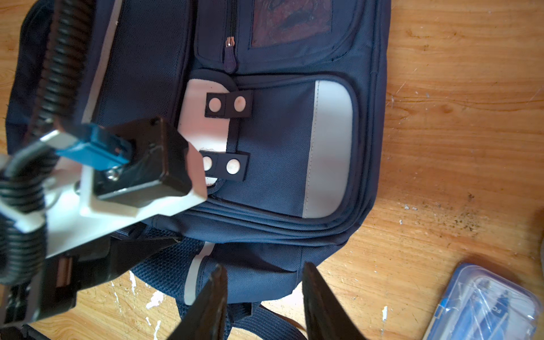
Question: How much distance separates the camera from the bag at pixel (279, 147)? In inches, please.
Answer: 6.6 inches

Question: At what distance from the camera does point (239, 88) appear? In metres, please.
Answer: 0.186 metres

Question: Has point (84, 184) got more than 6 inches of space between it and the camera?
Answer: no

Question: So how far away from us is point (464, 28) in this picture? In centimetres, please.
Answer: 18.7 centimetres

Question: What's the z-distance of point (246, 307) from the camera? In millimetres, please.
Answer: 194 millimetres

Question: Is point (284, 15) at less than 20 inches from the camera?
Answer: yes

